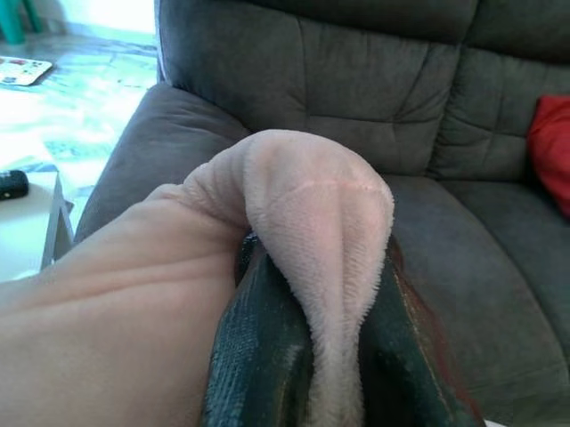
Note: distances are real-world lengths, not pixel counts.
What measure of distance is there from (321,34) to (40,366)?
812 mm

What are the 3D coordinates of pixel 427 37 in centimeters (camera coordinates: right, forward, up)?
(32.6, 83.3, 40.1)

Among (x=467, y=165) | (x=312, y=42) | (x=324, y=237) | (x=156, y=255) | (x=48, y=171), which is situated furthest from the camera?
(x=48, y=171)

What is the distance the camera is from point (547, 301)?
0.662 metres

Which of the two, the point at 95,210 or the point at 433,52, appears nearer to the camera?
the point at 95,210

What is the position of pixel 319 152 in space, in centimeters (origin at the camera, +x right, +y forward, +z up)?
(0.6, 7.3, 1.2)

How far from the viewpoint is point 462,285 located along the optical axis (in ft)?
2.010

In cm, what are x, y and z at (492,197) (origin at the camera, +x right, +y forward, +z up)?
(51.3, 89.7, 3.0)

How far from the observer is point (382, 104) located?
2.752 feet

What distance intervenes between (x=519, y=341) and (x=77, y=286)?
68.1 centimetres

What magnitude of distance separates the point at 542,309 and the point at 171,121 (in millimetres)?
752

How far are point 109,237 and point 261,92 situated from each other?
68.9cm

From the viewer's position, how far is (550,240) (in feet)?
2.589

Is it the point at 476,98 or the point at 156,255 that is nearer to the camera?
the point at 156,255

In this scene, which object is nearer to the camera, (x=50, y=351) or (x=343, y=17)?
(x=50, y=351)

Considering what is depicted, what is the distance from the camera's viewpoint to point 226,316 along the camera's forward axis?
63 millimetres

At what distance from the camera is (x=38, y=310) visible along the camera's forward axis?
0.093 meters

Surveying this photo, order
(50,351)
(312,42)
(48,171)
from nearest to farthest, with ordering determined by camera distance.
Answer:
(50,351), (312,42), (48,171)

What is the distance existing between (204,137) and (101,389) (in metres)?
0.573

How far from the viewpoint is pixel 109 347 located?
88 mm

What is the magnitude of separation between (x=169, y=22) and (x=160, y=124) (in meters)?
0.238

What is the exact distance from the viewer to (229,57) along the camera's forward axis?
0.718 m

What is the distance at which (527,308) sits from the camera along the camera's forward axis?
632 millimetres
